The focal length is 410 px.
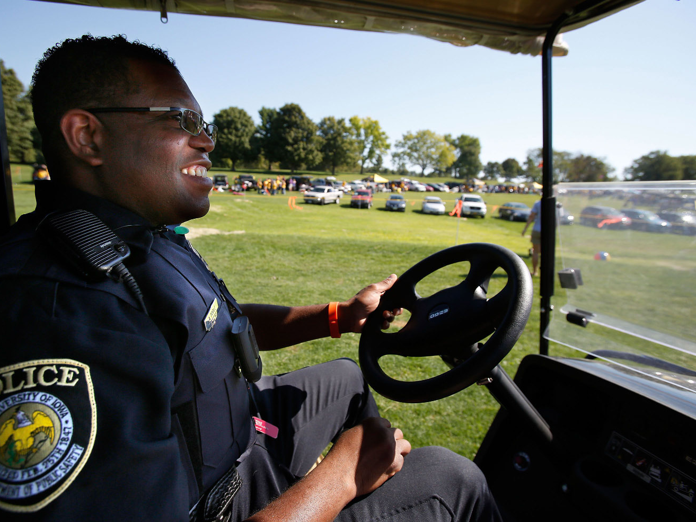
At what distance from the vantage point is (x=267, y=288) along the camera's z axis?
21.8 feet

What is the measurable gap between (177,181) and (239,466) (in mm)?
903

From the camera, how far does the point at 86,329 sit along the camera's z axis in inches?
29.5

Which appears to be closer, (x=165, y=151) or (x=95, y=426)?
(x=95, y=426)

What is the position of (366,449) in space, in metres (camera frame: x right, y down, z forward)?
(0.05, 0.55, 1.20)

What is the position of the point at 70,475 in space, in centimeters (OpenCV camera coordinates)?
(-46, 35, 66)

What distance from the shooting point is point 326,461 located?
3.69ft

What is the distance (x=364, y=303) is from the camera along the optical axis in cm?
171

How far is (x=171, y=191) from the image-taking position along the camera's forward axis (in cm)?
117

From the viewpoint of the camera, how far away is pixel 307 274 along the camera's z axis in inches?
306

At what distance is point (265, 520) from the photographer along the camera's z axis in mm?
925

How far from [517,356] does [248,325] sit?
3.81 meters

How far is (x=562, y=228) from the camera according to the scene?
198 cm

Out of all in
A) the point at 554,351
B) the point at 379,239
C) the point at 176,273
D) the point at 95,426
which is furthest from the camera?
the point at 379,239

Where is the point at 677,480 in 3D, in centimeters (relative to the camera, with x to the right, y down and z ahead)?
(104, 70, 133)

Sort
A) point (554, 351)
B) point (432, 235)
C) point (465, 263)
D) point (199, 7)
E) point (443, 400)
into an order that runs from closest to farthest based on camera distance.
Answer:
point (199, 7) → point (443, 400) → point (554, 351) → point (465, 263) → point (432, 235)

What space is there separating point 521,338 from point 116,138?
5.01m

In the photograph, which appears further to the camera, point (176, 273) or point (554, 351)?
point (554, 351)

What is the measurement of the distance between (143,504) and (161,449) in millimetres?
92

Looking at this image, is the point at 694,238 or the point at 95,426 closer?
the point at 95,426

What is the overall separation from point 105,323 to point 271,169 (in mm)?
63166

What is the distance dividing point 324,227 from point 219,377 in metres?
16.3

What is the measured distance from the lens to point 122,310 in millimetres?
850
